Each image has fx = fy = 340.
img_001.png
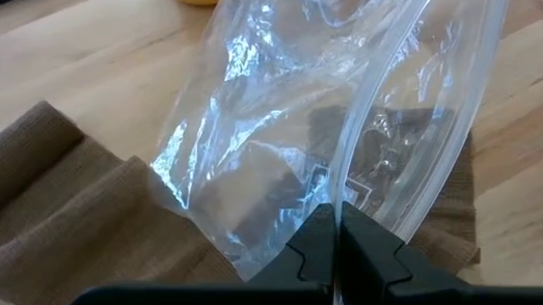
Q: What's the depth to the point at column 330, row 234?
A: 8cm.
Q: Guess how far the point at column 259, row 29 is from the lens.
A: 26cm.
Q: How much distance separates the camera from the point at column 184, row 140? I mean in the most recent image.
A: 23cm.
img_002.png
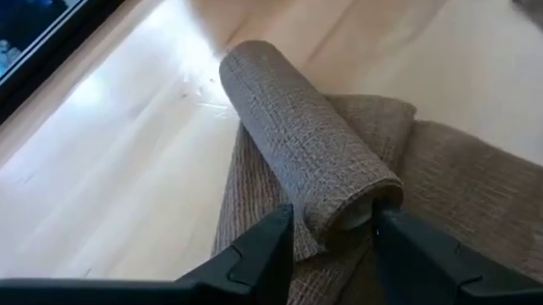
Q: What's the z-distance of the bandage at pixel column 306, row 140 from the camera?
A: 12cm.
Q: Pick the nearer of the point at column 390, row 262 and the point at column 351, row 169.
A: The point at column 390, row 262.
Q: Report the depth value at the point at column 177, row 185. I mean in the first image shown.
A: 21cm.
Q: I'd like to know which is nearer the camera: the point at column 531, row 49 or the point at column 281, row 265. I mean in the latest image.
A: The point at column 281, row 265.
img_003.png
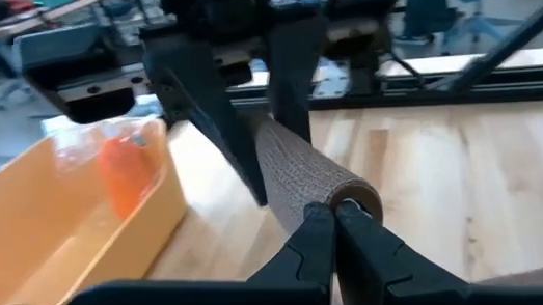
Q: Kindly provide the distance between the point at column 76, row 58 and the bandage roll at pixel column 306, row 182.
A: 11cm.
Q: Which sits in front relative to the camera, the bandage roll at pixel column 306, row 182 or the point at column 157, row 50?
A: The bandage roll at pixel column 306, row 182.
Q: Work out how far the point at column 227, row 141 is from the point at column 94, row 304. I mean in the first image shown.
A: 18cm.
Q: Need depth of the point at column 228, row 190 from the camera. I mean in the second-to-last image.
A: 15cm.
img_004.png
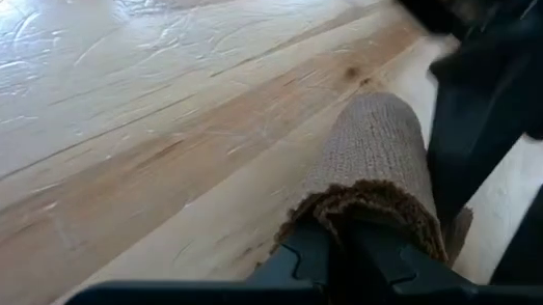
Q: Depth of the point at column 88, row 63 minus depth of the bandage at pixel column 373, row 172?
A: 4cm.
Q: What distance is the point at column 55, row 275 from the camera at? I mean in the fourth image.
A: 9cm.
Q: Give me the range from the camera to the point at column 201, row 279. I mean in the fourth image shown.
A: 10cm.
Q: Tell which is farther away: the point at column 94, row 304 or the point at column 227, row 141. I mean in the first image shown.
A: The point at column 227, row 141.
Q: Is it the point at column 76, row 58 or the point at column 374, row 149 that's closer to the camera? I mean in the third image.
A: The point at column 76, row 58.
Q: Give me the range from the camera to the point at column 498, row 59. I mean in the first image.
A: 22cm.
